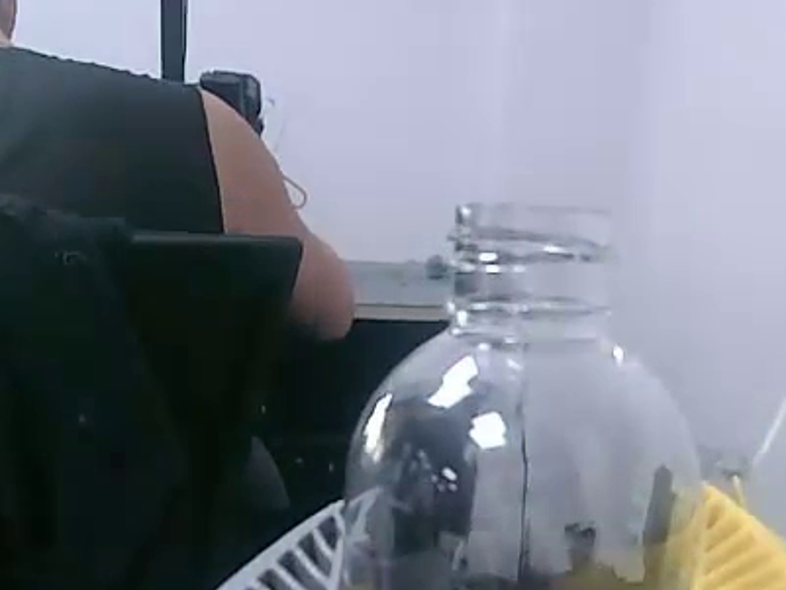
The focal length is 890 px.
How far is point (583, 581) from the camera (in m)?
0.098
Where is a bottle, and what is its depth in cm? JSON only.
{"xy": [522, 471], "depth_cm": 9.8}
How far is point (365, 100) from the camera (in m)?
1.938
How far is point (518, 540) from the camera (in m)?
0.097
